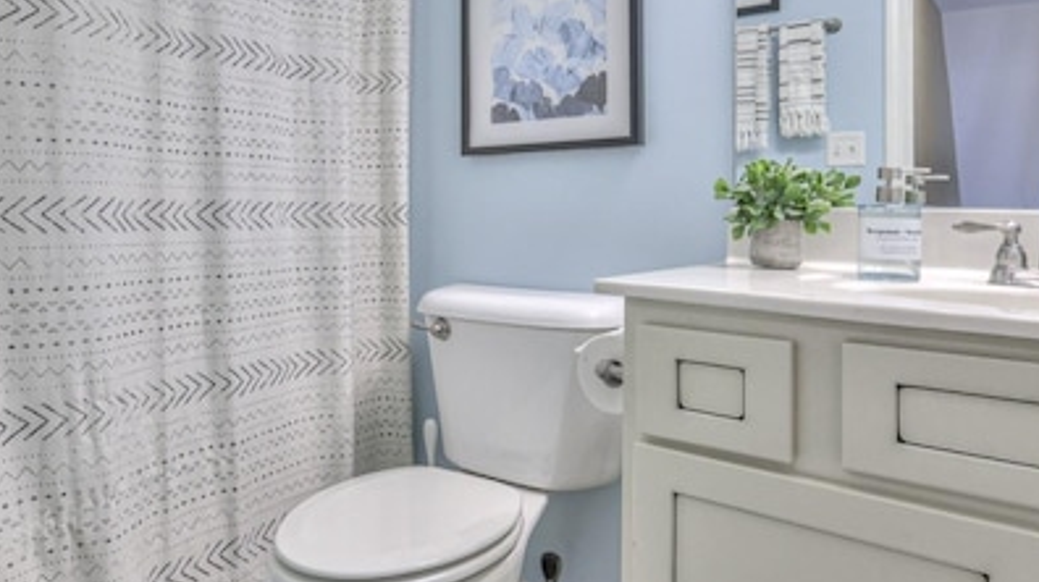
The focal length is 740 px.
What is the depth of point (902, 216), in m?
1.107
